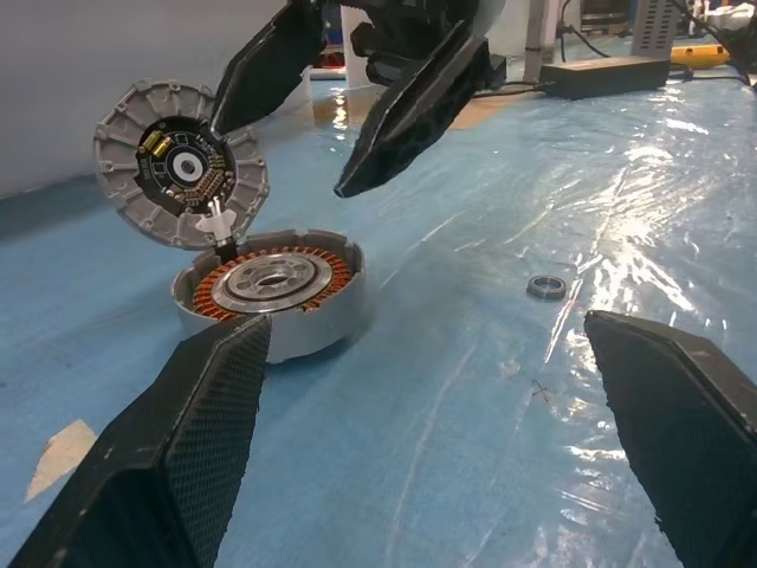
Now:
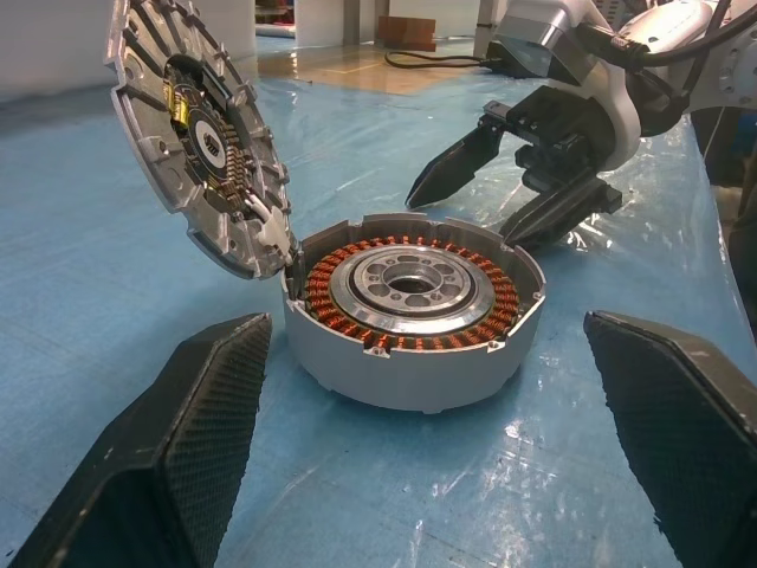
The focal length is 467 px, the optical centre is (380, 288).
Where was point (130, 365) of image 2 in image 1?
[259, 441]
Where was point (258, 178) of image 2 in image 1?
moved
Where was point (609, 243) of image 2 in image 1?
[718, 281]
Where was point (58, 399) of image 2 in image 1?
hidden
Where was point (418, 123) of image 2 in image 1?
[484, 159]
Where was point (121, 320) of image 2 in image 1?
hidden
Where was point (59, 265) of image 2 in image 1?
[173, 336]
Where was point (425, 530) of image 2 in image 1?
out of view
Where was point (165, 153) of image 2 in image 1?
moved
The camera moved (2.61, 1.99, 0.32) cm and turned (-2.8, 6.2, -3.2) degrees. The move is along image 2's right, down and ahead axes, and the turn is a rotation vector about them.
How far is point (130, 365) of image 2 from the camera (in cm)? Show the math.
In image 1: (259, 441)
Lens distortion: small
With the camera's turn undone = (259, 441) rotated by (2.8, -6.2, 3.2) degrees = (198, 413)
Shift in x = 198 - 130 = 68 px
Pixels from centre = 198 - 380 = -182 px
Depth = (focal length * move right - pixels from centre * move ahead) / shift = (467 * 2.61 - (-182) * 0.32) / 68 = (1218.87 - (-58.24)) / 68 = 1277.11 / 68 = 18.8 cm
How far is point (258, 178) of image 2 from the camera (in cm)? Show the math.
In image 1: it moved, so can't triangulate
Depth ~ 18.0 cm
